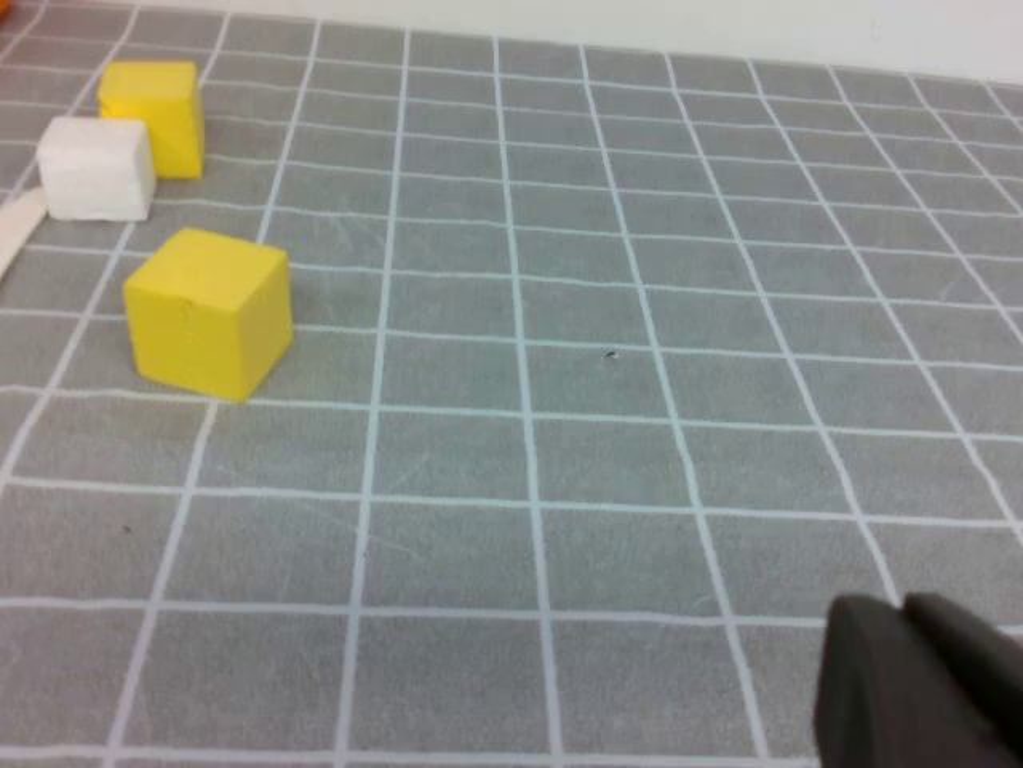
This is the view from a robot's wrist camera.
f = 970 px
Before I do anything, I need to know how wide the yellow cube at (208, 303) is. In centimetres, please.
5.3 centimetres
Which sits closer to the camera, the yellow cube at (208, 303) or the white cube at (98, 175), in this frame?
the yellow cube
